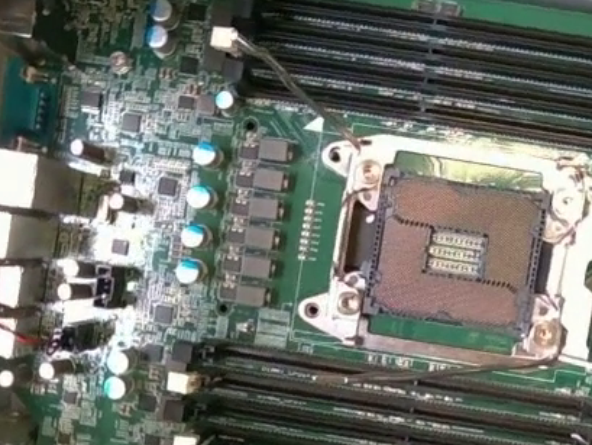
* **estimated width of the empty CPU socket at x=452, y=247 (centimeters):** 5.6
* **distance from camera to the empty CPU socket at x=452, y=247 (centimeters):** 20.5
